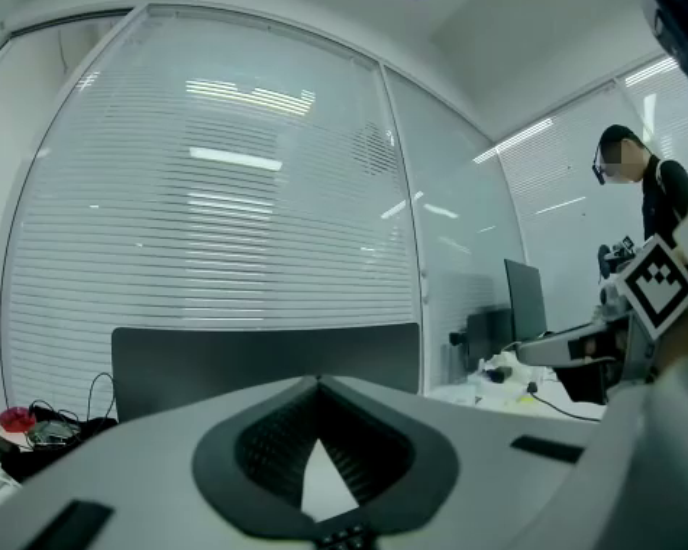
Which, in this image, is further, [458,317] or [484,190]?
[484,190]

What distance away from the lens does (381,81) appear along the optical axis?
890 millimetres

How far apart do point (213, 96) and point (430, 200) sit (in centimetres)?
85.9

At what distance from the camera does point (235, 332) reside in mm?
402

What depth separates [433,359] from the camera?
28.18 inches

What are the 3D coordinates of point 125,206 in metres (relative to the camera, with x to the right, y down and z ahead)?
(-0.479, -0.155, 0.329)

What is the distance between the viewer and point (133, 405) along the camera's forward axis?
0.894 ft

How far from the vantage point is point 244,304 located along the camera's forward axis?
446mm

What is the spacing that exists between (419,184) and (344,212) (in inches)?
15.96

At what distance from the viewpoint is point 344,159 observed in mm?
665

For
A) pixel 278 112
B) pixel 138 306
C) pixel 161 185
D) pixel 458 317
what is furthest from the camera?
pixel 458 317

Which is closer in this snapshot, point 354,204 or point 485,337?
point 354,204

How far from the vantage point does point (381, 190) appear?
0.725 m

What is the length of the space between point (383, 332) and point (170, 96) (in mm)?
921

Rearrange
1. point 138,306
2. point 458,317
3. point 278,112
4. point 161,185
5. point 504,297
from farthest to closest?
point 504,297, point 458,317, point 278,112, point 161,185, point 138,306

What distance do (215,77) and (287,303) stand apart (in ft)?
2.488

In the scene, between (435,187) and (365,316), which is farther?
(435,187)

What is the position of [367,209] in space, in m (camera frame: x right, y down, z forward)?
(0.075, -0.207, 0.675)

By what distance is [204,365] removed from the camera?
1.185 ft

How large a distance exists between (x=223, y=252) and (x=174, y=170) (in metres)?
0.248

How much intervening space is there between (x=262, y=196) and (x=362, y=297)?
1.252 ft

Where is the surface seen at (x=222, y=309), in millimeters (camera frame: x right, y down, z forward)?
(-259, 75, 420)

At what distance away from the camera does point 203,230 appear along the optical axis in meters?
0.421
